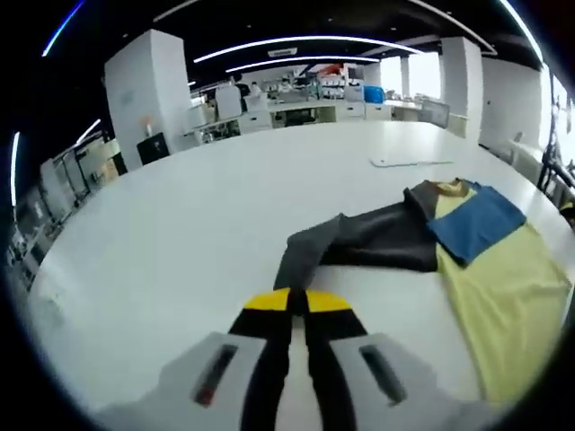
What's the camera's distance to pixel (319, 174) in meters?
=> 0.42 m
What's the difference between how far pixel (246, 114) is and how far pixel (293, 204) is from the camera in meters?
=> 1.66 m
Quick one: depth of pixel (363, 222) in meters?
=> 0.25 m
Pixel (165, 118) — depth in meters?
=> 1.79 m
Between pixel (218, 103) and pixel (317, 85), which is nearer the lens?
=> pixel (218, 103)
